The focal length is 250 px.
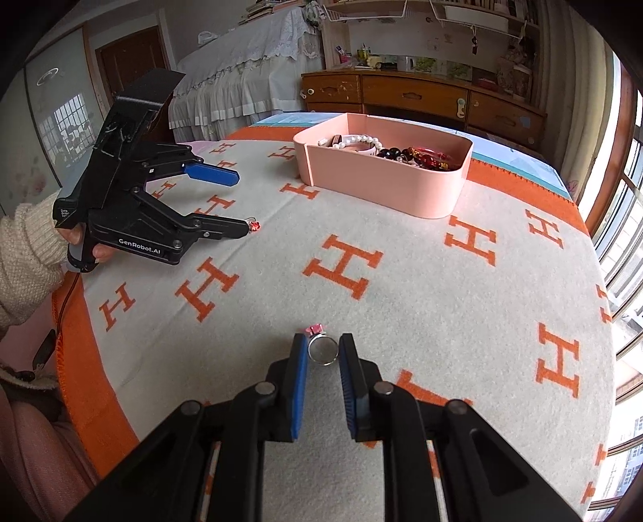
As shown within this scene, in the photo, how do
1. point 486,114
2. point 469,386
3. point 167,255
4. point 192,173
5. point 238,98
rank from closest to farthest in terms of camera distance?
point 469,386, point 167,255, point 192,173, point 486,114, point 238,98

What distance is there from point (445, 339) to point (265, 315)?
11.2 centimetres

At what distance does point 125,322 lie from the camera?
0.532 feet

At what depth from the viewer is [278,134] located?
1.297ft

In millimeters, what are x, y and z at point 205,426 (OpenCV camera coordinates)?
(-39, 49, 63)

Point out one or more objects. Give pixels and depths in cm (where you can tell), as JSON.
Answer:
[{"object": "H-patterned blanket", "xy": [402, 289], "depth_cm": 15.4}, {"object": "cream sleeve", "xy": [24, 257]}, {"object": "wooden cabinet", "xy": [422, 94], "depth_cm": 77.0}, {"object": "pink stone", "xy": [322, 350], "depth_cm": 12.8}, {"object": "pink box", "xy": [381, 188], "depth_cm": 20.1}]

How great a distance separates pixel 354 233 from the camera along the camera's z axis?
0.193m

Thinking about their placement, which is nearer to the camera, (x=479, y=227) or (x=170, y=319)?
(x=170, y=319)

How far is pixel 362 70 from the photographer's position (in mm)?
826

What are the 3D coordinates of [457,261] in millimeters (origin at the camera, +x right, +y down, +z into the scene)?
(99, -11, 162)

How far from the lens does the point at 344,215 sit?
210mm

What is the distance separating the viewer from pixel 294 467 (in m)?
0.094

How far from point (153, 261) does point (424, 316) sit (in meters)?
0.248

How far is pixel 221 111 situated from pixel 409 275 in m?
1.736

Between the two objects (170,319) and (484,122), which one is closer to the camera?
(170,319)

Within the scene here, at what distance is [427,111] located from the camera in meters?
0.815

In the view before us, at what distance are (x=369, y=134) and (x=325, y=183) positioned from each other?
0.418 ft

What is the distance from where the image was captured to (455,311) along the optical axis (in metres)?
0.138
